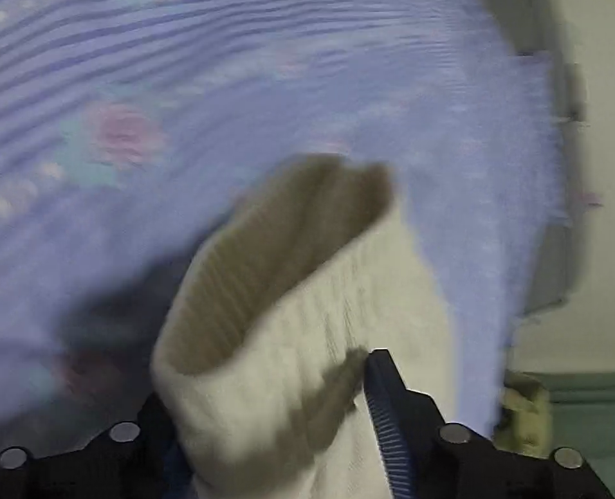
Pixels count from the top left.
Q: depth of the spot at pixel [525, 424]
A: 890 mm
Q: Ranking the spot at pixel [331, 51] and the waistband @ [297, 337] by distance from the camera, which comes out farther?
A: The spot at pixel [331, 51]
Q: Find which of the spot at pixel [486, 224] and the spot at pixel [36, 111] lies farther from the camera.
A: The spot at pixel [486, 224]
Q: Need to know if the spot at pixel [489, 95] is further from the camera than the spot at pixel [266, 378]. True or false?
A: True
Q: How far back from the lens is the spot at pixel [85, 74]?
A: 88 mm
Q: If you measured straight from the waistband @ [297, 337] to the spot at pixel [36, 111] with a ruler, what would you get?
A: 88 mm
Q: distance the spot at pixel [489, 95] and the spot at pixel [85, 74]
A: 1117 mm
